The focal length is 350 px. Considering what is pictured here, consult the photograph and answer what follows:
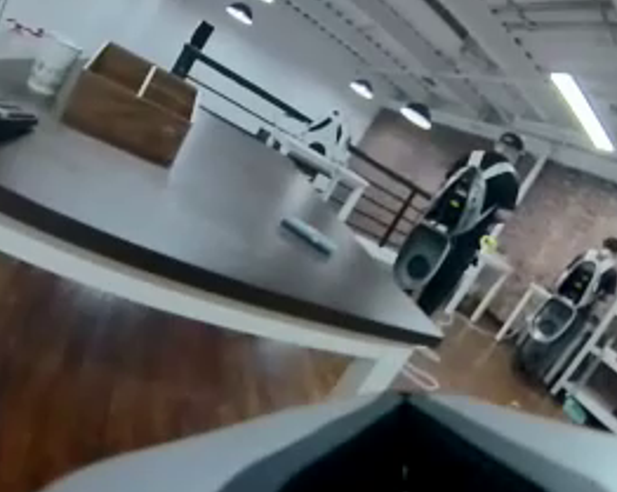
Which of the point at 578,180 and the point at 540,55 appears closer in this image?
the point at 540,55

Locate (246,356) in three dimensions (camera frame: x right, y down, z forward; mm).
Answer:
(-253, 435, 1402)

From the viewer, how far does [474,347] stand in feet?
9.252

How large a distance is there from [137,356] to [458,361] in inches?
85.04

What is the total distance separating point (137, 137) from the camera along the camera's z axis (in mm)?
532

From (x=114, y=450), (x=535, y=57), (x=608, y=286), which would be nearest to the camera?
(x=114, y=450)

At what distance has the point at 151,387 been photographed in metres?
1.058

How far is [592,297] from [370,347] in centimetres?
315.2

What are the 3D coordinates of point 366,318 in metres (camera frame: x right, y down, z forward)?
(0.072, 0.095, 0.449)

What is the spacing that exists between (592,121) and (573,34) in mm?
825

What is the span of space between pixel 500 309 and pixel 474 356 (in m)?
1.653

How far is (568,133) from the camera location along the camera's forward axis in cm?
346.7

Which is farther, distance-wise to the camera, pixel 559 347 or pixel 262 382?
pixel 559 347

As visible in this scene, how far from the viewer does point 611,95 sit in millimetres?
2556

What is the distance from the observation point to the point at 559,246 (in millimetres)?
3546

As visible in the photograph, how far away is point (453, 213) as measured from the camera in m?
2.182

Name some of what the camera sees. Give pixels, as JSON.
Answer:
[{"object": "knife", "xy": [312, 236]}]

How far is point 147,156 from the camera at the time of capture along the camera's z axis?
547 millimetres
